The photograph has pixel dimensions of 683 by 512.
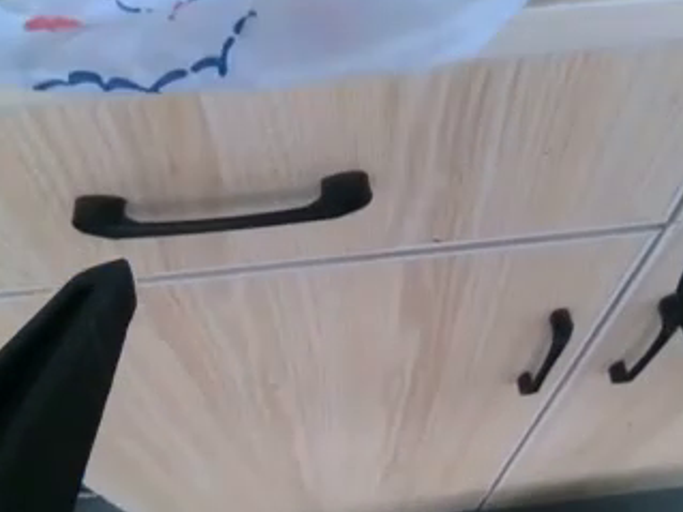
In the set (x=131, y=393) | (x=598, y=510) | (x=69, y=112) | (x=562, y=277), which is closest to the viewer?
(x=69, y=112)

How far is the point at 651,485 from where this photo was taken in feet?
3.25

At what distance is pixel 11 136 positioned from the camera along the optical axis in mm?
277

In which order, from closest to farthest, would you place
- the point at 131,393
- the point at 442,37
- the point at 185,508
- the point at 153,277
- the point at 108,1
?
1. the point at 108,1
2. the point at 442,37
3. the point at 153,277
4. the point at 131,393
5. the point at 185,508

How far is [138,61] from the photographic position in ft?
0.69

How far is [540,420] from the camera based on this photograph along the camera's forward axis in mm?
649

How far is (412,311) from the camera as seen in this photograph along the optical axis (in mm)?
431

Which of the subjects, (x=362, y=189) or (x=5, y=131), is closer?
(x=5, y=131)

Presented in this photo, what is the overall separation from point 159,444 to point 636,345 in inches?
15.28

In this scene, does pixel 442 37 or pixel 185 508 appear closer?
pixel 442 37

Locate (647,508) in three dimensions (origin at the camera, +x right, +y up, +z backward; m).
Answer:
(0.450, -0.371, -1.016)

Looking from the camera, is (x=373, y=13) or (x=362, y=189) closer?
(x=373, y=13)

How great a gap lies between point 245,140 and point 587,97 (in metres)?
0.14

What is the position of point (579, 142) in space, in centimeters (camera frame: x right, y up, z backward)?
(10.3, 4.9, -31.1)

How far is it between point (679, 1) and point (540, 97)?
0.188 ft

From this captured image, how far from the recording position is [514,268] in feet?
1.31

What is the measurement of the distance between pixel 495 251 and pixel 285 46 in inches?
7.94

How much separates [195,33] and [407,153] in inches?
4.79

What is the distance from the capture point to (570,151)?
1.034 ft

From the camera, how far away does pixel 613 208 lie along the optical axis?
35.8 centimetres

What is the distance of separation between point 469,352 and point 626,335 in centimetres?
11.0

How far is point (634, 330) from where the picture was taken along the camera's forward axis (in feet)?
1.61

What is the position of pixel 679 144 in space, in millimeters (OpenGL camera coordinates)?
(151, 49, -318)
